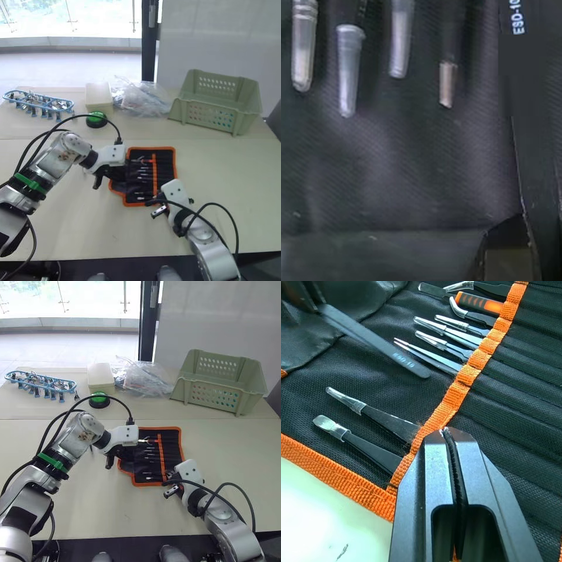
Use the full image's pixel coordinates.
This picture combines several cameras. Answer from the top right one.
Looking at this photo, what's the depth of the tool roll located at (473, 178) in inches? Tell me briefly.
That's 5.0 inches.

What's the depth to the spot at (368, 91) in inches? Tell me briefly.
The depth is 5.5 inches.

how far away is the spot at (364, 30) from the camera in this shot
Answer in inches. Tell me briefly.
Estimated at 5.7 inches.

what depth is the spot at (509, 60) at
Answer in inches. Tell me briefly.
That's 5.2 inches.

